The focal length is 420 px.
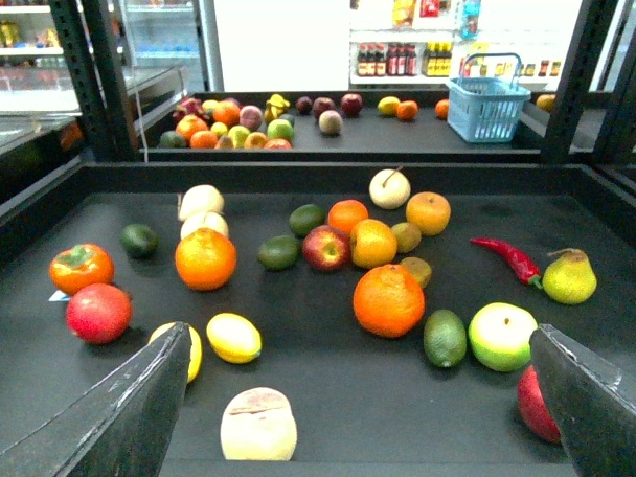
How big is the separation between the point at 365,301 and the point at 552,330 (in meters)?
0.491

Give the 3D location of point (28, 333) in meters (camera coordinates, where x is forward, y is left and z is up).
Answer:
(0.607, 0.424, -0.139)

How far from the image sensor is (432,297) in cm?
67.8

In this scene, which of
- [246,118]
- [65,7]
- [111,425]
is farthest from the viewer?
[246,118]

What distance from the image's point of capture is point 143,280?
72.1 cm

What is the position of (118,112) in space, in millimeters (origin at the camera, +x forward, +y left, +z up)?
(1120, 533, 337)

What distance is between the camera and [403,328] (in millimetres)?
572

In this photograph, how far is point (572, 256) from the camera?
0.659m

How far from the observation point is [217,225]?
77.2 cm

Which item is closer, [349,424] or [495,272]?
[349,424]

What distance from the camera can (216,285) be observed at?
685 mm

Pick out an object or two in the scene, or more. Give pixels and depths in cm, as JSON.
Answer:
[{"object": "lemon", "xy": [234, 338], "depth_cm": 53.8}, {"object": "pale peach", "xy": [258, 423], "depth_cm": 40.8}, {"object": "big orange", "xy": [206, 257], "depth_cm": 66.7}, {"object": "avocado", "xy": [446, 338], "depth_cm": 53.4}, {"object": "red chilli", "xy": [506, 257], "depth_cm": 75.7}, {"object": "pear", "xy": [569, 277], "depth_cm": 64.1}]

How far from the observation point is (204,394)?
508 millimetres

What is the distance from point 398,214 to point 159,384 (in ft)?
2.922

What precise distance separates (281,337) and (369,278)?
153 millimetres

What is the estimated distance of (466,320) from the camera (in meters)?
0.625

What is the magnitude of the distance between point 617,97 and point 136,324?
114.4 centimetres

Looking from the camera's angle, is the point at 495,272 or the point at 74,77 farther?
the point at 74,77
